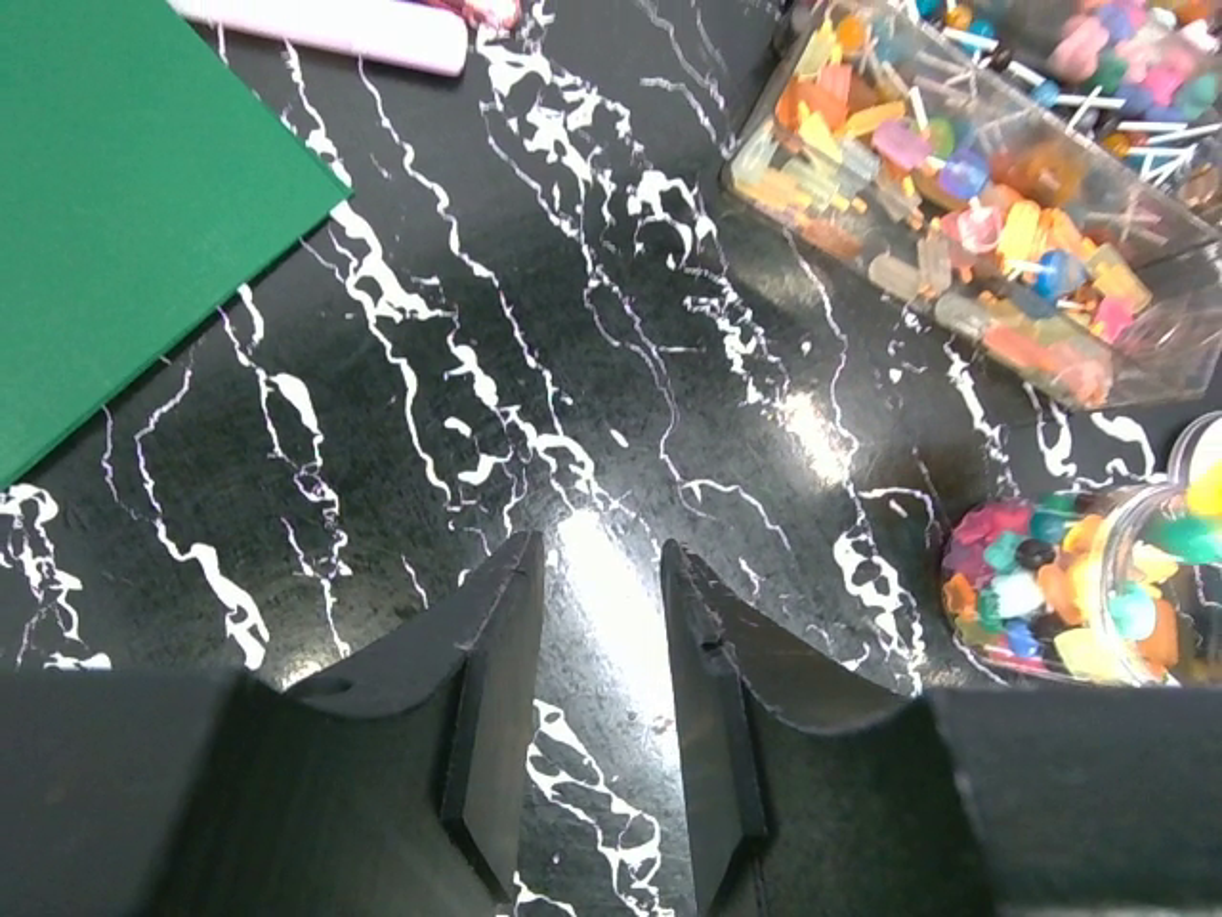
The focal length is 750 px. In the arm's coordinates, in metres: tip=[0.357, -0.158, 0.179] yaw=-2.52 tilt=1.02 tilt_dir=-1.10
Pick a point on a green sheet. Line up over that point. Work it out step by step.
Green sheet: pixel (155, 186)
Spot straight below the gripper: (513, 565)
Offset right in the picture ≈ -0.146 m
Offset up in the picture ≈ 0.144 m
Picture right, in the arm's axes = (cos(yaw), sin(yaw)) = (cos(-2.52), sin(-2.52)) = (-0.813, -0.582)
Picture up, in the arm's axes = (-sin(yaw), cos(yaw)) = (0.582, -0.813)
Move = offset right * picture right + offset up * picture up = -0.146 * (-0.813, -0.582) + 0.144 * (0.582, -0.813) = (0.203, -0.032) m
New position = tip + move = (0.357, -0.158) + (0.203, -0.032) = (0.560, -0.190) m
Distance to move = sqrt(0.203^2 + (-0.032)^2) = 0.206 m
Lined up before the move (within 0.02 m)? 0.206 >= 0.02, so no
